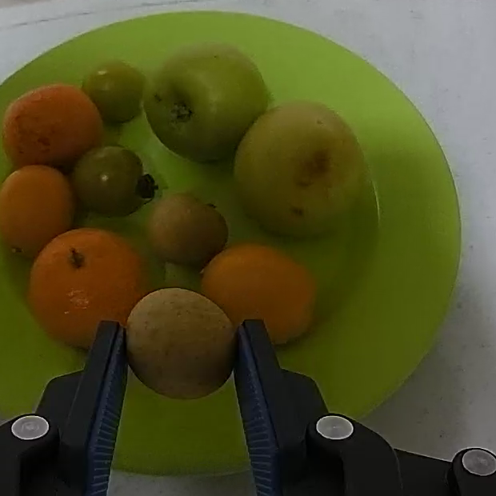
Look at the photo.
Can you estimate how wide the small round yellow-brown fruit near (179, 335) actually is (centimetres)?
2.5
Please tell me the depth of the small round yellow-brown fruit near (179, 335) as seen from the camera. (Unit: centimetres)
10.8
